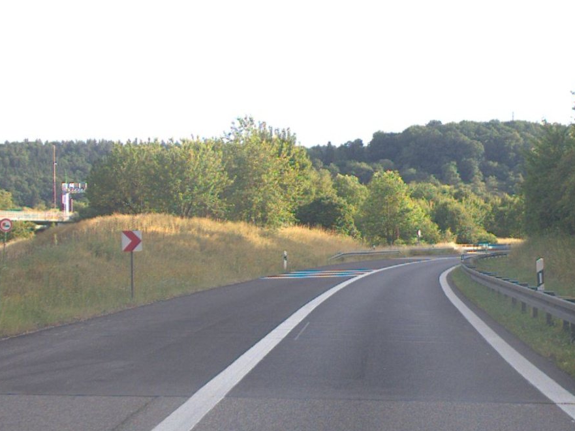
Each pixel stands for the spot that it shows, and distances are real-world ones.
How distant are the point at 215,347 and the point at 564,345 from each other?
5.18 meters

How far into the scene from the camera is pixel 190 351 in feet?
48.7

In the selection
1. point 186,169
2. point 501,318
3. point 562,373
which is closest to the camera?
point 562,373

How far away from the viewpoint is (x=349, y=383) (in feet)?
38.2

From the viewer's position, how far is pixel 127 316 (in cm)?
2184

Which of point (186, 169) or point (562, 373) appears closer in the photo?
point (562, 373)

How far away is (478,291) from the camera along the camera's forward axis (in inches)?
1211

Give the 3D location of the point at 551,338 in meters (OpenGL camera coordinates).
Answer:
(4.33, -1.92, -16.94)

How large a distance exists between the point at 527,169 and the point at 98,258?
2949 cm

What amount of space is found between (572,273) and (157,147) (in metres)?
45.3

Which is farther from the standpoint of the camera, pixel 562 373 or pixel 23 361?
pixel 23 361

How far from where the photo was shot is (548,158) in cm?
5852

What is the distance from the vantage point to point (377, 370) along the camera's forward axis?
12.9m

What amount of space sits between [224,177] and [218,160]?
6.98ft

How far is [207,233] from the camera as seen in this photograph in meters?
59.9

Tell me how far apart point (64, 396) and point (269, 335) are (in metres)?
6.89

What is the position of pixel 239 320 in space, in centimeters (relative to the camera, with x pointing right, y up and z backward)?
(-92, -195, -2074)

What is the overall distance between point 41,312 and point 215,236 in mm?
37152

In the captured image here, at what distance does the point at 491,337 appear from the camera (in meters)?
17.4

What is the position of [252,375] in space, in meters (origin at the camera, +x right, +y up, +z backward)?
(-0.40, -1.76, -12.19)

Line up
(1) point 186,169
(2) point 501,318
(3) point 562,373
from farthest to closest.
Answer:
(1) point 186,169 > (2) point 501,318 > (3) point 562,373

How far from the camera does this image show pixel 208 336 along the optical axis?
681 inches
